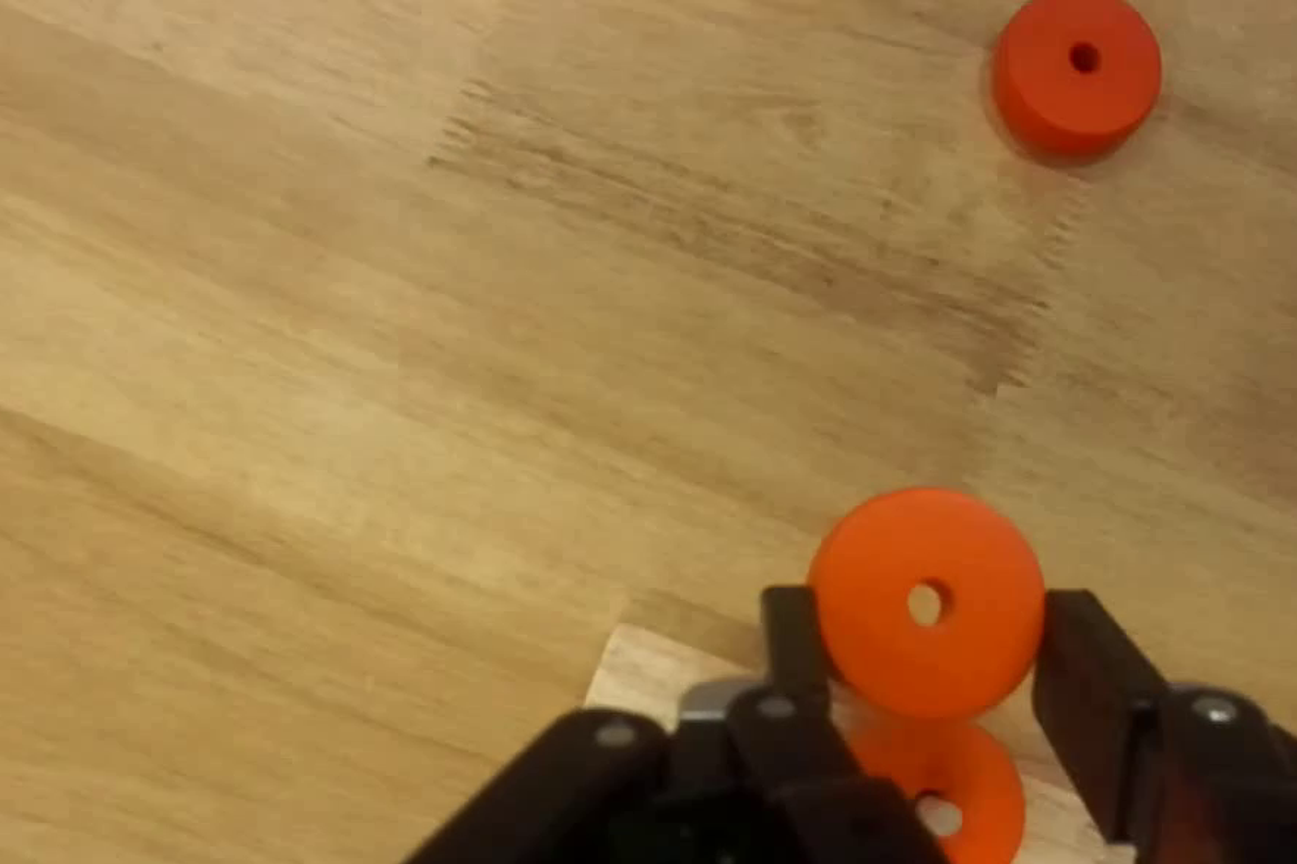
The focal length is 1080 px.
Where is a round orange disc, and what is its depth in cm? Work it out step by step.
Pixel: (926, 538)
Endpoints: (903, 491), (960, 717)
Span in pixels = sqrt((960 - 903)^2 + (717 - 491)^2) = 233 px
Physical span: about 3.5 cm
Depth = focal length * physical span / span in pixels = 1080 * 3.5 / 233 = 16.2 cm
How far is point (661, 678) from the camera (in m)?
0.218
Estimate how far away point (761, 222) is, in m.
0.234
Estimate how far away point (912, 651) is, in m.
0.160
